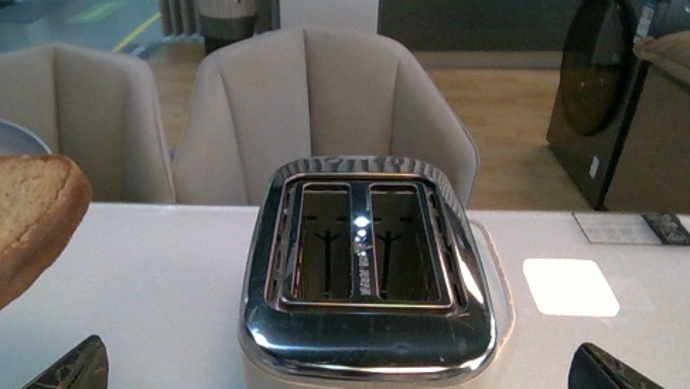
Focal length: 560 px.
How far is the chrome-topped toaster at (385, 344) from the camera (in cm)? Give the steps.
Actual size ≈ 14.5 cm
Opposite edges: (239, 332), (498, 354)
Apparent size = √((498 − 239)² + (354 − 332)²) = 260 px
Distance from the camera = focal length × actual size / apparent size = 560 × 14.5 / 260 = 31.2 cm
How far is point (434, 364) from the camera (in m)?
0.30
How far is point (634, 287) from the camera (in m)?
0.64
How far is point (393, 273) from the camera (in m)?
0.49
